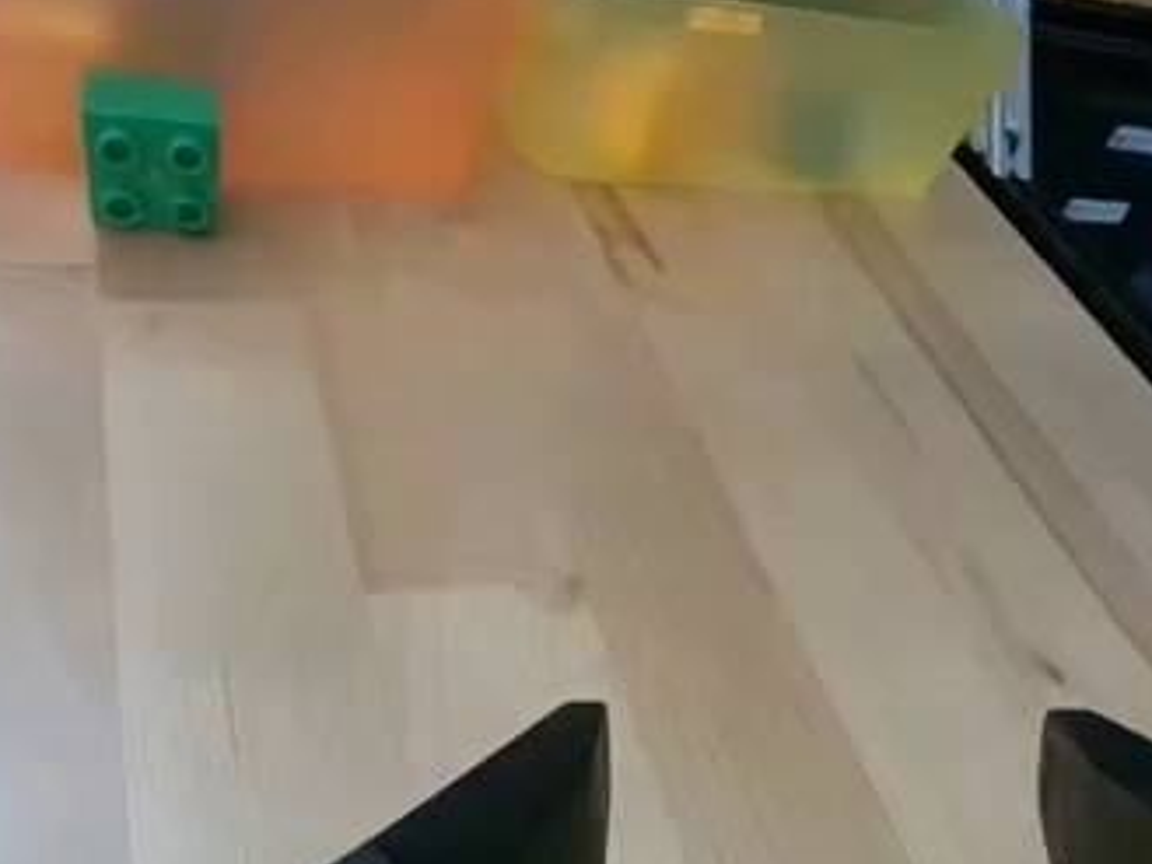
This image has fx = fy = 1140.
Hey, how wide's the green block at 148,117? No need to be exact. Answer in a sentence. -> I'd put it at 31 mm.
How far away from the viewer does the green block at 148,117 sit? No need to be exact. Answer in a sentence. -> It's about 276 mm away.
